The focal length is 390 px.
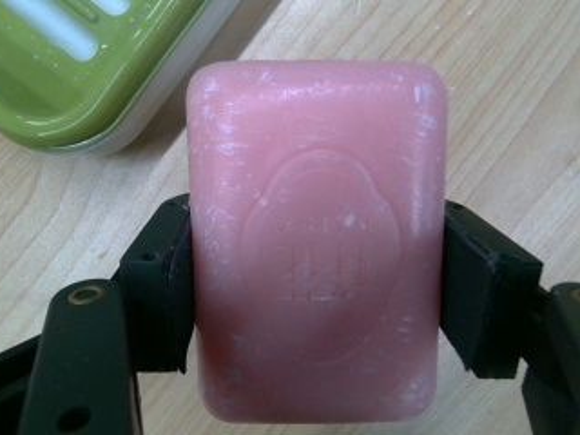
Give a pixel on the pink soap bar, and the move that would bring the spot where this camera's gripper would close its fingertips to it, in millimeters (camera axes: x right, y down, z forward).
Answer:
(316, 241), offset (0, 2, -43)

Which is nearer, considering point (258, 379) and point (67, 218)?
point (258, 379)

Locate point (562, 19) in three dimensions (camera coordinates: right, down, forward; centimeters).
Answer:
(8.9, -6.5, 13.3)

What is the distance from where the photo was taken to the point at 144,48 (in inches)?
3.72

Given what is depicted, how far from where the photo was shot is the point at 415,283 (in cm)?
7.2

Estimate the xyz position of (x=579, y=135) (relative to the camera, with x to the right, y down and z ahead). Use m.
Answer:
(0.098, -0.028, 0.137)

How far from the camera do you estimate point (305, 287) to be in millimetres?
70

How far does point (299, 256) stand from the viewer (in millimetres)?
69

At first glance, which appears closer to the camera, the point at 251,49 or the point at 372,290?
the point at 372,290

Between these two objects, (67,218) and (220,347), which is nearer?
(220,347)

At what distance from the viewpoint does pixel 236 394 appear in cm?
7.4

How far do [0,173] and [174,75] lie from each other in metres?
0.074

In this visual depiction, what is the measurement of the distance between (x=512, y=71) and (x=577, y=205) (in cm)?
5.1

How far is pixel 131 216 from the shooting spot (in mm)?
134

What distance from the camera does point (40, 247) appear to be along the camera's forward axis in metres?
0.133

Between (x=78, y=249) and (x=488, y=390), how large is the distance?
0.507ft

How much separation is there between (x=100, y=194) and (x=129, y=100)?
47 millimetres

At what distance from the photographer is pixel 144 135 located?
5.17 inches
